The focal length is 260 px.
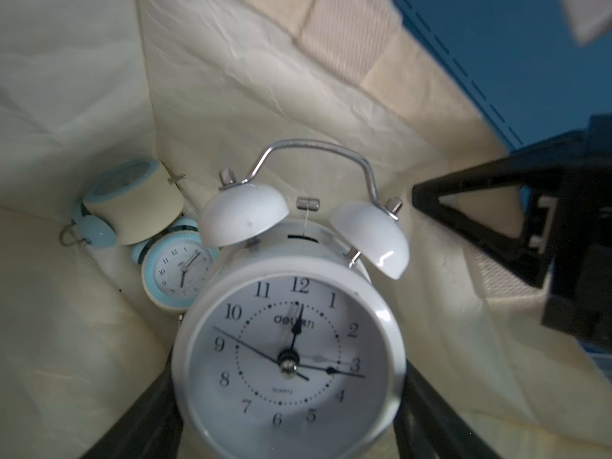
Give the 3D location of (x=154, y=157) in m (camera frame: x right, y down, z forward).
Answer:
(-0.165, -0.074, 0.270)

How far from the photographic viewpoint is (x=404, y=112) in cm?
15.0

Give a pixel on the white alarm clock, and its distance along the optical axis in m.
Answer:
(288, 350), 0.082 m

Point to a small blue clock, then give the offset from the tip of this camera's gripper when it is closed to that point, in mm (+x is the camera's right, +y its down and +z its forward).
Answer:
[179, 274], offset (-132, -3, 177)

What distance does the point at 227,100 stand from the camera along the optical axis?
0.562ft

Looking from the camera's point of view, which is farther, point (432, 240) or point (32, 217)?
point (32, 217)

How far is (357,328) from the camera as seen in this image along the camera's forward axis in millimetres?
83

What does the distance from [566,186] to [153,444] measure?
17.4 centimetres

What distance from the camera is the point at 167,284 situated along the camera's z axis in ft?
0.878

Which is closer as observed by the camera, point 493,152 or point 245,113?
point 493,152

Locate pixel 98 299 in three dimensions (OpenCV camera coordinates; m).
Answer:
(-0.207, 0.065, 0.245)

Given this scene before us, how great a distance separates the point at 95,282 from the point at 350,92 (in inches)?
11.49

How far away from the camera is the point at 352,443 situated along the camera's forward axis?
0.083 m

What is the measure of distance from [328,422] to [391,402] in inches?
0.89

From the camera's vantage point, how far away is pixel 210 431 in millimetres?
77

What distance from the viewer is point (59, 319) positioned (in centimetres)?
20.0

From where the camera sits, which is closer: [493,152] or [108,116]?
[493,152]

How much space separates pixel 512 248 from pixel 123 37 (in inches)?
9.51

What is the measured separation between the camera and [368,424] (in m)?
0.083
